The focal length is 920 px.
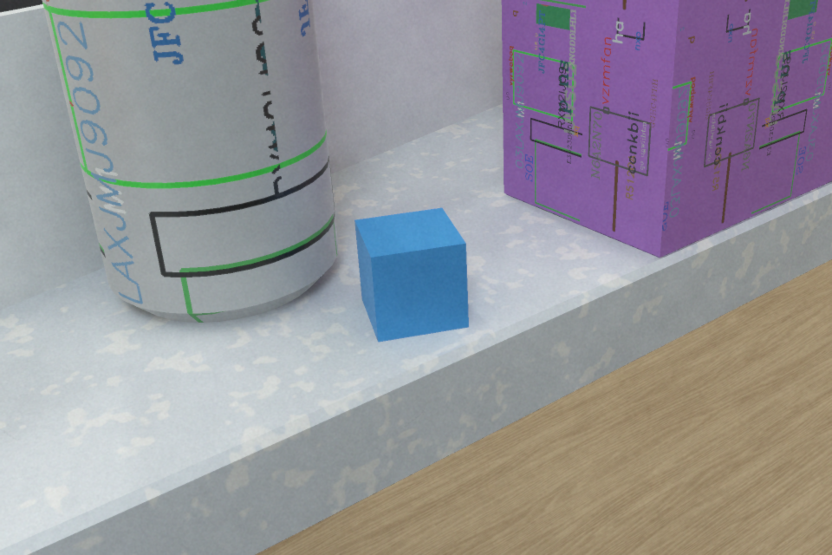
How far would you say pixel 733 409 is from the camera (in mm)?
1635

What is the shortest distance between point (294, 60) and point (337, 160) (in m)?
0.114

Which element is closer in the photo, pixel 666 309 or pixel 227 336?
pixel 227 336

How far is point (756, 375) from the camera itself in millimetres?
1725

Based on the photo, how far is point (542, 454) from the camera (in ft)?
5.093

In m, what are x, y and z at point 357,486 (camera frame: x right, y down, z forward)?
(-0.014, 0.048, 0.213)

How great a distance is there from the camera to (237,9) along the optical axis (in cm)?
20.2

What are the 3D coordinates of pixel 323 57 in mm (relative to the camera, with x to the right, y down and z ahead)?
(-31, -75, 313)

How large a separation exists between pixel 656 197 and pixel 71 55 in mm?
152

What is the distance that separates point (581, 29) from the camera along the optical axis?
0.830 ft

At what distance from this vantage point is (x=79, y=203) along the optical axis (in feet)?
0.852

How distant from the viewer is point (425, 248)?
0.711 ft

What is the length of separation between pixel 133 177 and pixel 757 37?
0.167 meters

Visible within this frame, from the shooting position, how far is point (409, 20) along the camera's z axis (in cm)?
33.9

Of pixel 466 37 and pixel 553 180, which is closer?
pixel 553 180

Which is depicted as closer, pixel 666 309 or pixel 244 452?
pixel 244 452

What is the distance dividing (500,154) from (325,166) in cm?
11.3
